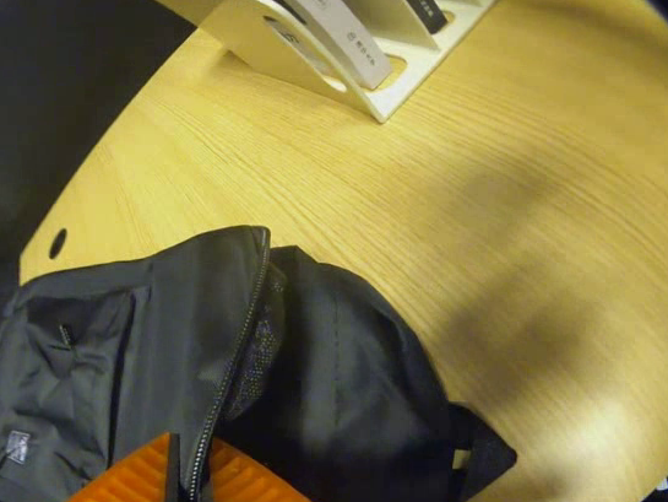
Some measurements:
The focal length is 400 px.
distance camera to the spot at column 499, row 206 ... 22.3 cm
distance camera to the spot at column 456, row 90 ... 26.7 cm
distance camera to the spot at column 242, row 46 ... 32.3 cm
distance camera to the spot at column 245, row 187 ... 32.9 cm
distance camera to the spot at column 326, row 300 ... 20.8 cm
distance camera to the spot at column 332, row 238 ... 26.7 cm
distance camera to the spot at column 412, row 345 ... 19.2 cm
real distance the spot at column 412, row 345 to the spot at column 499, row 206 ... 10.7 cm
